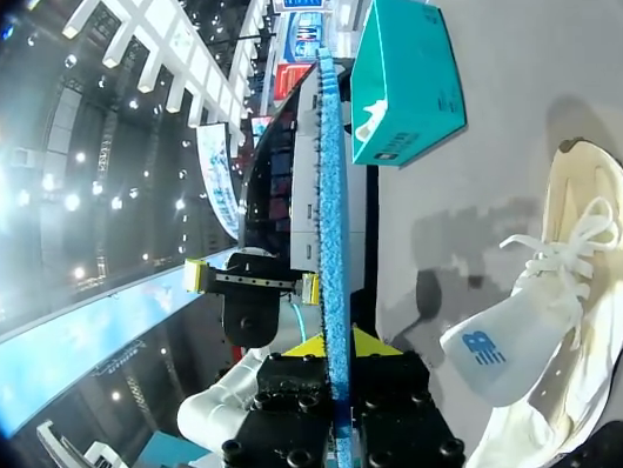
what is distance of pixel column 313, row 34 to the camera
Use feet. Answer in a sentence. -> I'd say 19.0 feet.
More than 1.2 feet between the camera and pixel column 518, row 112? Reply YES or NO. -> NO
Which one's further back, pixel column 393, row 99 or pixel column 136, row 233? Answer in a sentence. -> Pixel column 136, row 233 is further.
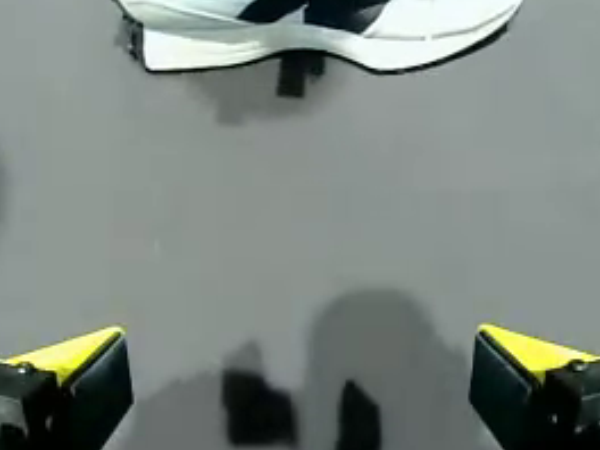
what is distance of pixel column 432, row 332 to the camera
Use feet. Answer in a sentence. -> I'd say 0.8 feet.
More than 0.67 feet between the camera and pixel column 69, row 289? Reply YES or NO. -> YES
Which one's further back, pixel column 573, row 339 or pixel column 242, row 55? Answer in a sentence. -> Pixel column 242, row 55 is further.
